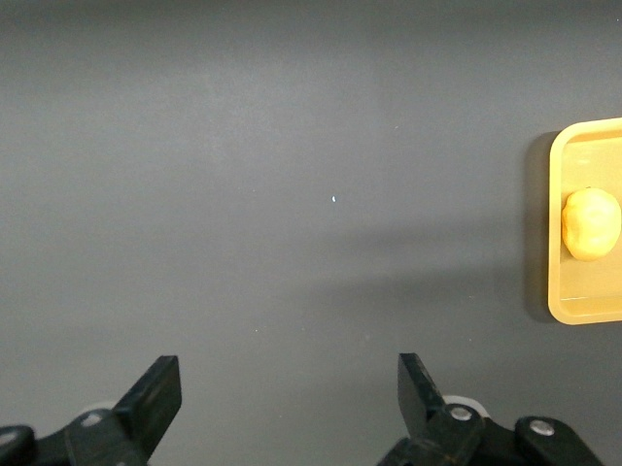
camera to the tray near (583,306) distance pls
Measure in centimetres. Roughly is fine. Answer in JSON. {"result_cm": 51}
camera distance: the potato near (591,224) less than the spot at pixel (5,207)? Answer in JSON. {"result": true}
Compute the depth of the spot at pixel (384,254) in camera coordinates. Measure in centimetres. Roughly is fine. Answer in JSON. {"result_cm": 52}
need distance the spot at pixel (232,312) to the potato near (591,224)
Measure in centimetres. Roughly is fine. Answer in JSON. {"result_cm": 48}
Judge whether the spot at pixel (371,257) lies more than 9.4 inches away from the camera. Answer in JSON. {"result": true}
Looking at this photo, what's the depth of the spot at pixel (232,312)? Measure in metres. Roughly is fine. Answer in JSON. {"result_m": 0.54}
